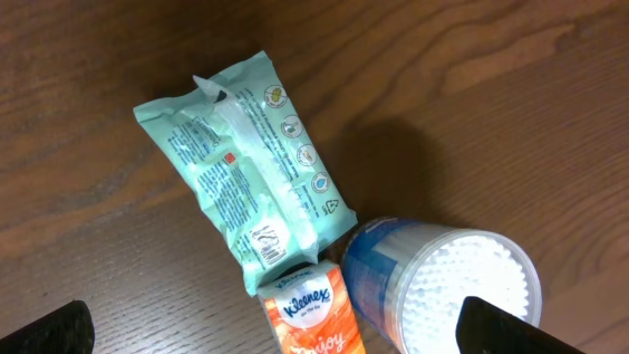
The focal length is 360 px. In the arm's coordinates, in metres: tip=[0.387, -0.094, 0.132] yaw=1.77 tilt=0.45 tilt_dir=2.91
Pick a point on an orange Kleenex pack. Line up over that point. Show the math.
Orange Kleenex pack: at (306, 297)
Going straight down, the gripper lands at: (228, 253)
Gap right in the image: about 0.045 m
Gap up in the image: about -0.025 m
Image right, in the arm's axes = (cos(yaw), sin(yaw)) = (cos(1.77), sin(1.77)) = (-0.198, 0.980)
Image up, in the arm's axes = (-sin(yaw), cos(yaw)) = (-0.980, -0.198)
Move = gap right * image right + gap up * image up = 0.045 * (-0.198, 0.980) + (-0.025) * (-0.980, -0.198) = (0.016, 0.049) m
New position = tip + move = (0.387, -0.094) + (0.016, 0.049) = (0.403, -0.045) m
Length of the move = sqrt(0.016^2 + 0.049^2) = 0.052 m
Already lined up (within 0.02 m)? 0.052 >= 0.02, so no
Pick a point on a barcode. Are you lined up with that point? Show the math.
Barcode: at (265, 239)
Going straight down, the gripper lands at: (228, 253)
Gap right in the image: about 0.022 m
Gap up in the image: about 0.008 m
Image right, in the arm's axes = (cos(yaw), sin(yaw)) = (cos(1.77), sin(1.77)) = (-0.198, 0.980)
Image up, in the arm's axes = (-sin(yaw), cos(yaw)) = (-0.980, -0.198)
Move = gap right * image right + gap up * image up = 0.022 * (-0.198, 0.980) + 0.008 * (-0.980, -0.198) = (-0.012, 0.020) m
New position = tip + move = (0.387, -0.094) + (-0.012, 0.020) = (0.375, -0.074) m
Length of the move = sqrt((-0.012)^2 + 0.020^2) = 0.023 m
Lined up (within 0.02 m)? 0.023 >= 0.02, so no
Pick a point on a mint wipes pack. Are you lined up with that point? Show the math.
Mint wipes pack: at (225, 130)
Going straight down, the gripper lands at: (228, 253)
Gap right in the image: about -0.003 m
Gap up in the image: about 0.071 m
Image right, in the arm's axes = (cos(yaw), sin(yaw)) = (cos(1.77), sin(1.77)) = (-0.198, 0.980)
Image up, in the arm's axes = (-sin(yaw), cos(yaw)) = (-0.980, -0.198)
Move = gap right * image right + gap up * image up = -0.003 * (-0.198, 0.980) + 0.071 * (-0.980, -0.198) = (-0.069, -0.017) m
New position = tip + move = (0.387, -0.094) + (-0.069, -0.017) = (0.318, -0.111) m
Length of the move = sqrt((-0.069)^2 + (-0.017)^2) = 0.071 m
Lined up (within 0.02 m)? 0.071 >= 0.02, so no
